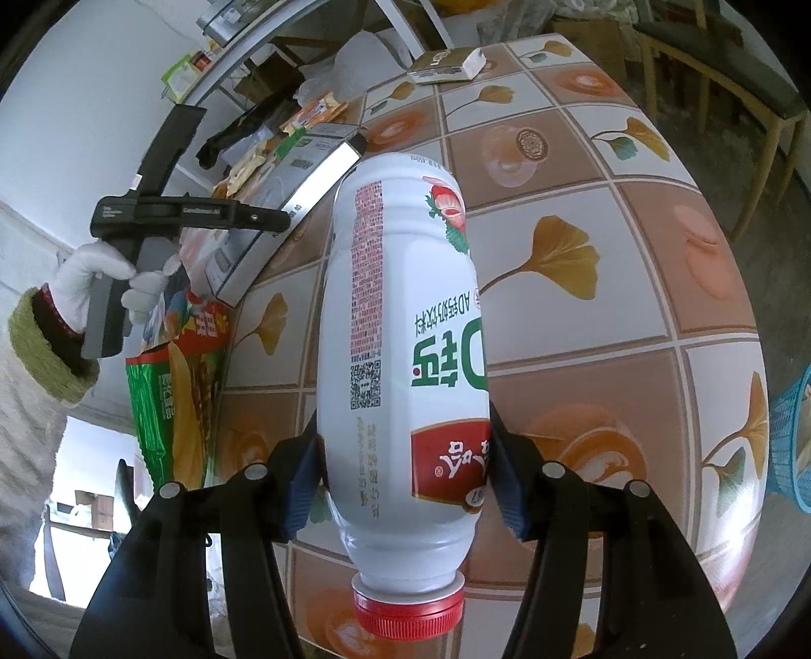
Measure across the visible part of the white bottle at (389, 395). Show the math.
Physical span ≈ 5.6 cm
Opposite edges: (317, 387), (489, 406)
Span in pixels = √((489 − 317)² + (406 − 387)²) = 173 px
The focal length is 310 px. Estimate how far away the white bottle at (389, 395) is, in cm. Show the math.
Depth = focal length × physical span ÷ span in pixels = 310 × 5.6 ÷ 173 = 10.0 cm
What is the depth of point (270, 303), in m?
0.230
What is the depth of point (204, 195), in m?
1.148
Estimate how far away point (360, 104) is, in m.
0.322
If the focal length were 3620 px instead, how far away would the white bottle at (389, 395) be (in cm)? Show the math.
Depth = focal length × physical span ÷ span in pixels = 3620 × 5.6 ÷ 173 = 117.2 cm
